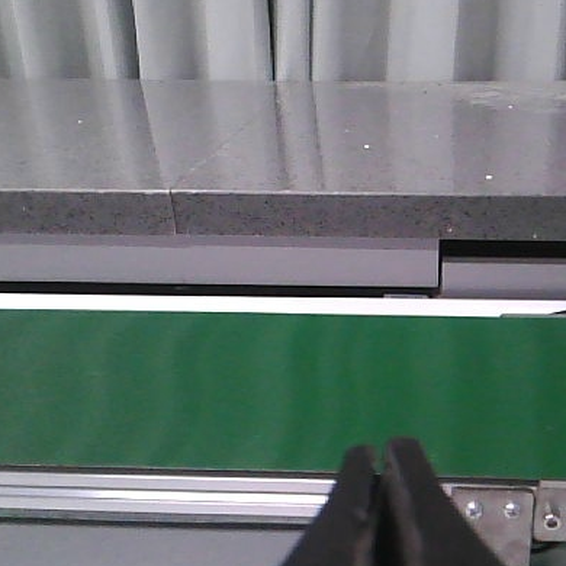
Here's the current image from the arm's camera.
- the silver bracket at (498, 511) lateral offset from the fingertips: Right by 2 in
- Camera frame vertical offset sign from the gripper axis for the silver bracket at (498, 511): Down
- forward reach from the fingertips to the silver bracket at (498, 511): 6 in
